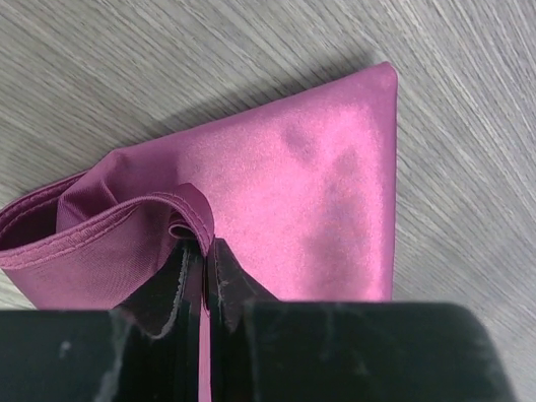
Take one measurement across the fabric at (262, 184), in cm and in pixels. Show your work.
True size ≈ 15.5 cm
Edges: (33, 192), (394, 181)
Apparent size = √((394 - 33)² + (192 - 181)²) = 361 px
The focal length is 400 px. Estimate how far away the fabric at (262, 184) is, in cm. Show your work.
Depth = focal length × true size / apparent size = 400 × 15.5 / 361 = 17.2 cm
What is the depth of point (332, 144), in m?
0.167
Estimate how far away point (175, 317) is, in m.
0.077
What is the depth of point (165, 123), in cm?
15.2
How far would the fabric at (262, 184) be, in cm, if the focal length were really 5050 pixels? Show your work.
Depth = focal length × true size / apparent size = 5050 × 15.5 / 361 = 216.8 cm
